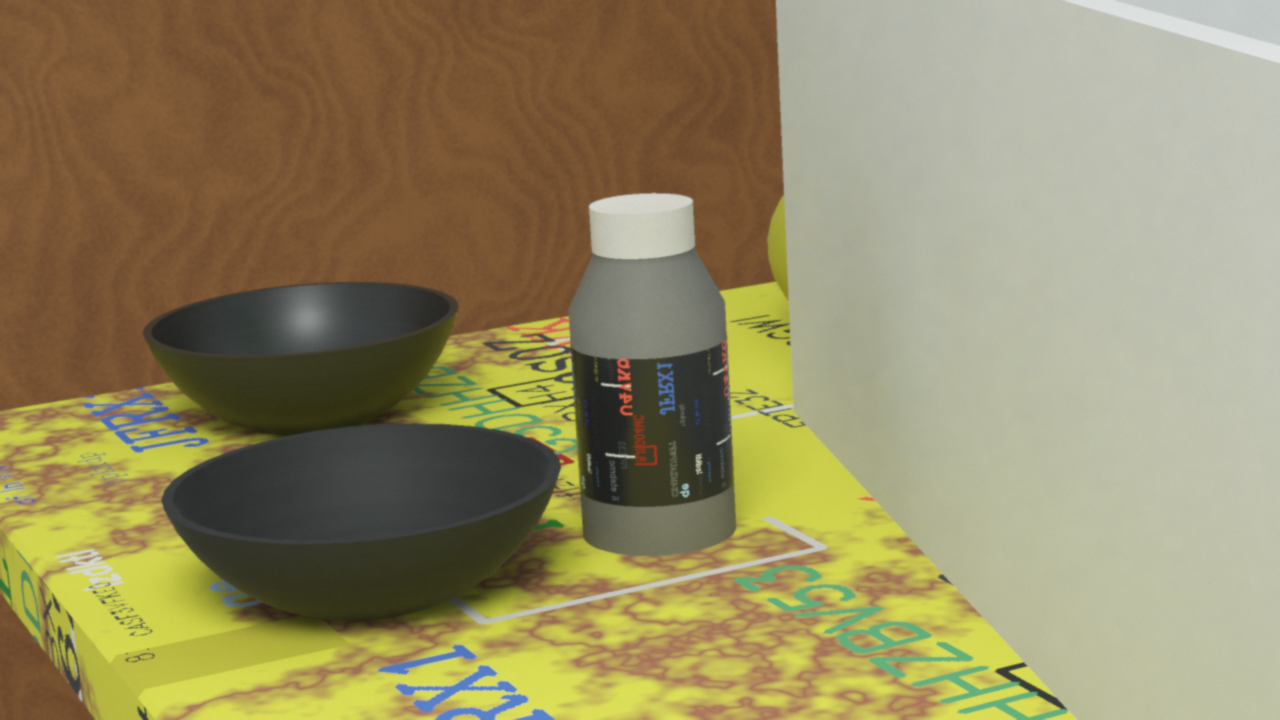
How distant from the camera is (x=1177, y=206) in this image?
49.5cm

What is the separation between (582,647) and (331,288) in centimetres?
31.5

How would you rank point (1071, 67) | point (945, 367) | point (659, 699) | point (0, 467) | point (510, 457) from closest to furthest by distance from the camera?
point (1071, 67) → point (659, 699) → point (945, 367) → point (510, 457) → point (0, 467)

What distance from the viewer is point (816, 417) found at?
0.828m

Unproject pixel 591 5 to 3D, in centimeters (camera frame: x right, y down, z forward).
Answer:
(-2.4, -17.8, 124.5)

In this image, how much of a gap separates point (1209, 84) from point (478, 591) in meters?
0.299

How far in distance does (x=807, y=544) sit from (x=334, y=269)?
53.7 cm

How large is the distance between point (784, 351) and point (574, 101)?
345 millimetres

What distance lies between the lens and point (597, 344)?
0.711 meters

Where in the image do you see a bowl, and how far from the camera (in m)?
(303, 327), 0.932 m

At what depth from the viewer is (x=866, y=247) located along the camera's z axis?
2.429ft

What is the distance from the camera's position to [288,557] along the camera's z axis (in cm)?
65.0

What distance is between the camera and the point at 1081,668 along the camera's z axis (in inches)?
22.93

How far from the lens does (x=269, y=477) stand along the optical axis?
737 mm

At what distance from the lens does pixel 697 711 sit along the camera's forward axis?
607 mm

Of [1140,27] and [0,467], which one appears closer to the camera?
[1140,27]

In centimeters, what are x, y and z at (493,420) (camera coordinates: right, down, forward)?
(-5.1, 2.1, 87.2)

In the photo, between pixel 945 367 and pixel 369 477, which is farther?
pixel 369 477
